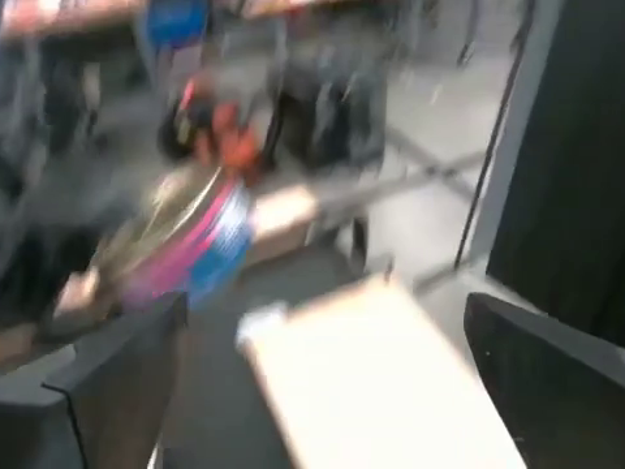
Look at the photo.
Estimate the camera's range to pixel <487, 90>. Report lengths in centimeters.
314 cm
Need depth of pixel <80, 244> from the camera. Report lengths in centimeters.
28 cm
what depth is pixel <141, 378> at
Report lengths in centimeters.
8 cm
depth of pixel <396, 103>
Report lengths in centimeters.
313 cm
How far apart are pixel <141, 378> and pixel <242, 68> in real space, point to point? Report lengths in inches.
163 in
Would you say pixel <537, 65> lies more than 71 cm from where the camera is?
yes
